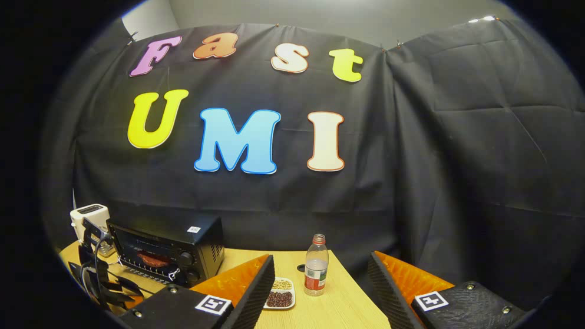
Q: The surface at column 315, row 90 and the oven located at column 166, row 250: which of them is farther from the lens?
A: That would be the surface at column 315, row 90.
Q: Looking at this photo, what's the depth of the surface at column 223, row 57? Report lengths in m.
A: 0.745 metres, roughly.
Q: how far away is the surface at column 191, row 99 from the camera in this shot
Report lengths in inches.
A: Roughly 28.0 inches from the viewpoint.
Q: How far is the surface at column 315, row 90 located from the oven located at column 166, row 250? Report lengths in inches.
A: I get 34.3 inches.
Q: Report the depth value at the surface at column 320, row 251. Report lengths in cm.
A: The depth is 39.9 centimetres.
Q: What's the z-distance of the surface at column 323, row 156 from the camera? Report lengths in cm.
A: Estimated at 77.9 centimetres.
